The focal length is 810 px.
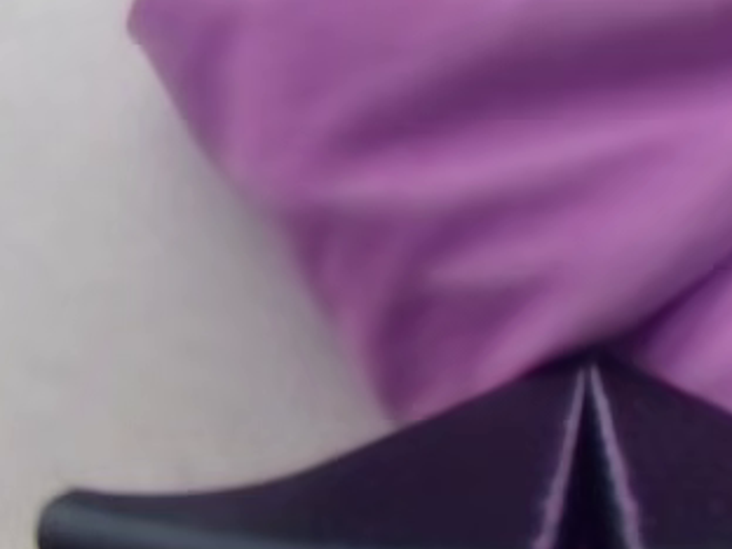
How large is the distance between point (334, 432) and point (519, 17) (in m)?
0.052

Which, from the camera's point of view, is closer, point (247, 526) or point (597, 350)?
point (247, 526)

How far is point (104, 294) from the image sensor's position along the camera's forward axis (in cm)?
8.7

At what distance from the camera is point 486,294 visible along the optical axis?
94 mm

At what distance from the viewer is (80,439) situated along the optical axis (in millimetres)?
88

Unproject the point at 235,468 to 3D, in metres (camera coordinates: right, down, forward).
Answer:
(-0.015, 0.021, 0.087)

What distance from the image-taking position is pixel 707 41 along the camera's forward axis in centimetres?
9.4

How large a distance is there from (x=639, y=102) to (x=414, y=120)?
0.029 m

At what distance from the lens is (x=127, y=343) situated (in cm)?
8.7

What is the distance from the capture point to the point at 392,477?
0.208ft

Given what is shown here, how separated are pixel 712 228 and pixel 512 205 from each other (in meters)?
0.025

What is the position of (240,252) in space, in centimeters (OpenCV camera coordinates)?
(-1.4, -0.2, 8.7)

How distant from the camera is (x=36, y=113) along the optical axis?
3.41 inches

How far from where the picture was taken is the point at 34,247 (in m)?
0.087

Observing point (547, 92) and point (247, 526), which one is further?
point (547, 92)

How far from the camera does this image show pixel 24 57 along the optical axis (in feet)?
0.284

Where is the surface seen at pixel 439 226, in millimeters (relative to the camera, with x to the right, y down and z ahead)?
(9, -6, 93)

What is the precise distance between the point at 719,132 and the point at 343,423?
58mm

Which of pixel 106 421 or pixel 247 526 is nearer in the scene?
pixel 247 526
